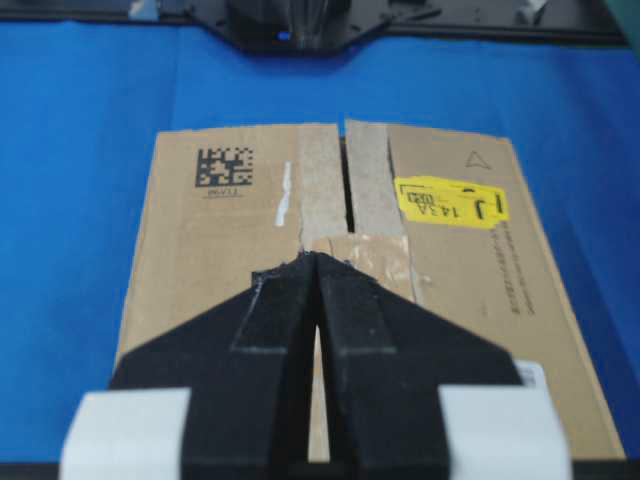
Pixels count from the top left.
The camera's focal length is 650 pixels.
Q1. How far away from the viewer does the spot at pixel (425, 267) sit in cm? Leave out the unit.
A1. 31

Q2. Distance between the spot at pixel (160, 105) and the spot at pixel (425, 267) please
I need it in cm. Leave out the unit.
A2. 34

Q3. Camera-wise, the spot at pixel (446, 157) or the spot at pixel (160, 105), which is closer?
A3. spot at pixel (446, 157)

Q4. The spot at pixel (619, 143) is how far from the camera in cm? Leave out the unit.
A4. 58

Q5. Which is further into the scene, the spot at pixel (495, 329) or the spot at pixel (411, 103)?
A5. spot at pixel (411, 103)

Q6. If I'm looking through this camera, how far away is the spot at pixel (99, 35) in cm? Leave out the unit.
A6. 64

